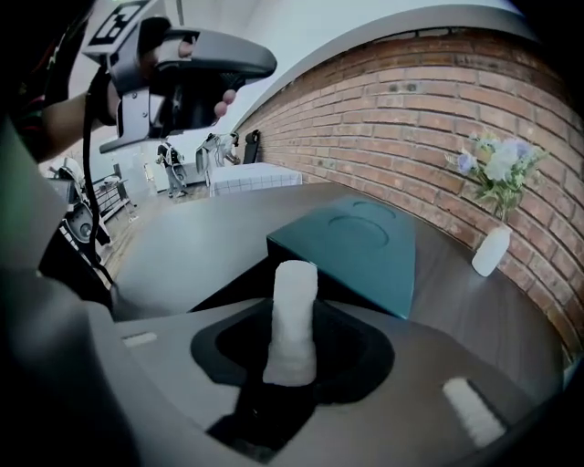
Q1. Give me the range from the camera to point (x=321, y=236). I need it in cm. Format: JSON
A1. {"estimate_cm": 15.1}

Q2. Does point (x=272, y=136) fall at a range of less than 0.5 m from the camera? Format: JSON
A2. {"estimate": false}

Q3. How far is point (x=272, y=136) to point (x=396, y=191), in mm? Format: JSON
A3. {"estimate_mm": 1226}

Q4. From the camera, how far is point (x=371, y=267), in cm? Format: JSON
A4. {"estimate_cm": 11.2}

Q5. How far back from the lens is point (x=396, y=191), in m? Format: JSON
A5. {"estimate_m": 0.426}

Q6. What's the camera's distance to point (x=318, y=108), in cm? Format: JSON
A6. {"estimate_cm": 60.9}

